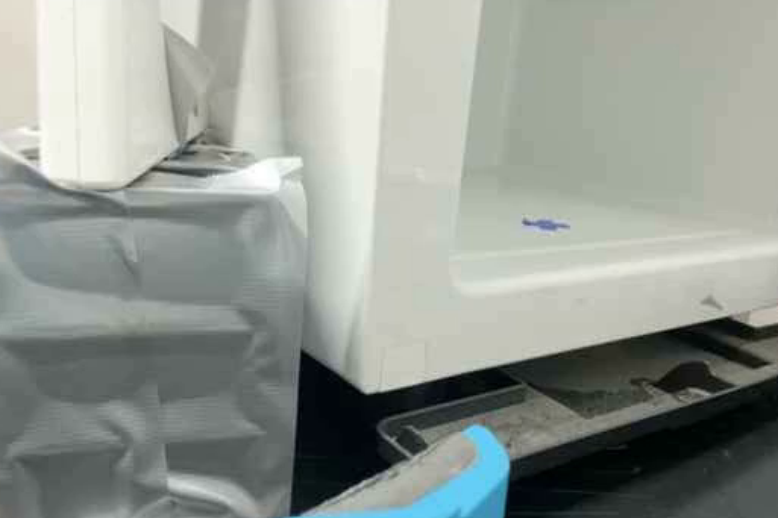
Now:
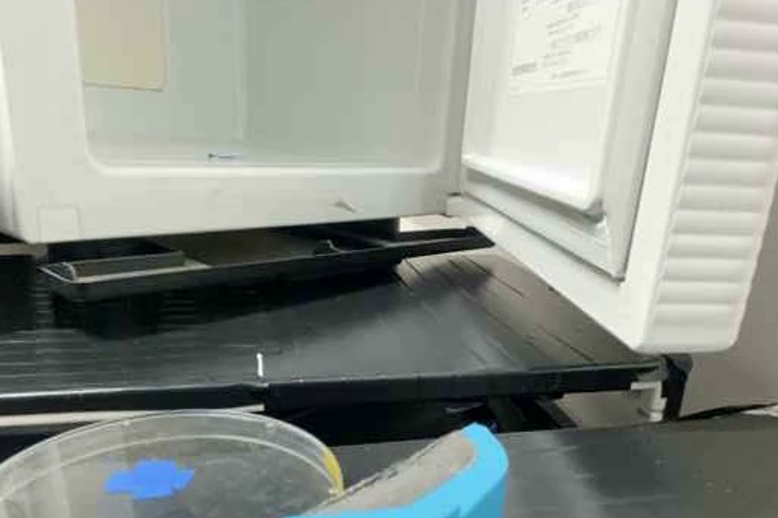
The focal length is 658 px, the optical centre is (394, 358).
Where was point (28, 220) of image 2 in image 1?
[369, 366]
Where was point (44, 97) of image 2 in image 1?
[419, 195]
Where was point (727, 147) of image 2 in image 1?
out of view
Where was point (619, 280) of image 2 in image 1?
out of view
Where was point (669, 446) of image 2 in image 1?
out of view
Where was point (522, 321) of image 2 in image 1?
out of view
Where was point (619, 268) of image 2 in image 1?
out of view
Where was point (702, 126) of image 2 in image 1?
out of view
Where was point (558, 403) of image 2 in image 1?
out of view
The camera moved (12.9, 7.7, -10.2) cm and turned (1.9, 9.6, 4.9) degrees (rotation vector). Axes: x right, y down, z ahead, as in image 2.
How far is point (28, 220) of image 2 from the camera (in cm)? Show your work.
Same point in image 1: (369, 366)
Lens distortion: small
Corrected for the turn = (369, 366) rotated by (-1.9, -9.6, -4.9) degrees = (259, 395)
Disparity in x = 259 − 28 = 231 px
Pixels from centre = 259 − 394 = -135 px
Depth = (focal length × move right − pixels from centre × move ahead) / disparity = (658 × 12.9 − (-135) × (-10.2)) / 231 = (8488.2 − 1377) / 231 = 7111.2 / 231 = 30.8 cm
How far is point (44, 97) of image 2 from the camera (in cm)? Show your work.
Same point in image 1: (419, 195)
Lens distortion: small
Corrected for the turn = (419, 195) rotated by (-1.9, -9.6, -4.9) degrees = (295, 220)
Disparity in x = 295 − 44 = 251 px
Pixels from centre = 295 − 394 = -99 px
Depth = (focal length × move right − pixels from centre × move ahead) / disparity = (658 × 12.9 − (-99) × (-10.2)) / 251 = (8488.2 − 1009.8) / 251 = 7478.4 / 251 = 29.8 cm
